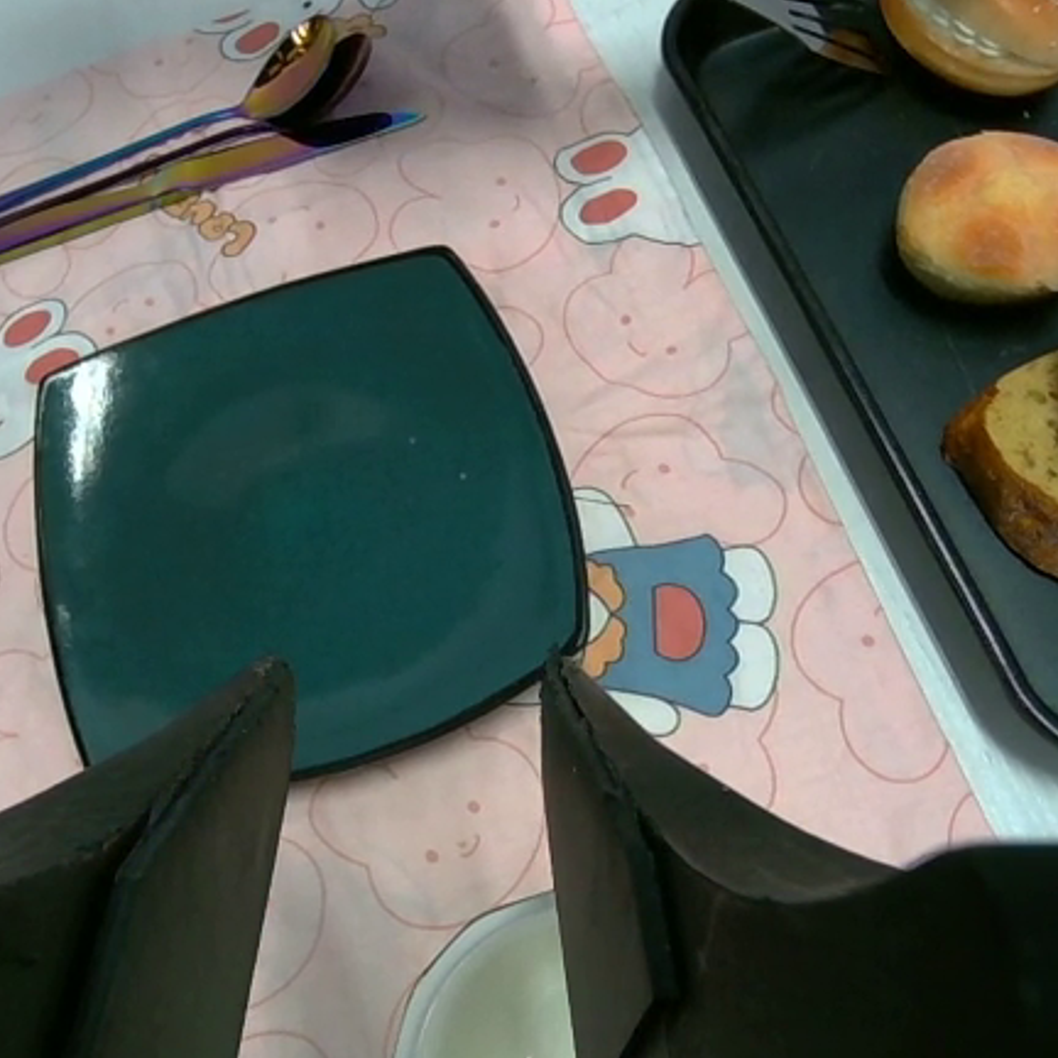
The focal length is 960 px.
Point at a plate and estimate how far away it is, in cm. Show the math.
Pixel: (312, 473)
Edges: (44, 606), (556, 453)
Span in pixels = √((556 - 44)² + (606 - 453)²) = 534 px
Real span ≈ 18.7 cm
Distance from the camera = focal length · real span / span in pixels = 960 · 18.7 / 534 = 33.6 cm
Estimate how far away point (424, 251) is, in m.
0.359
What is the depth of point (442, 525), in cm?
32.9
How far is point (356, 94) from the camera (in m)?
0.423
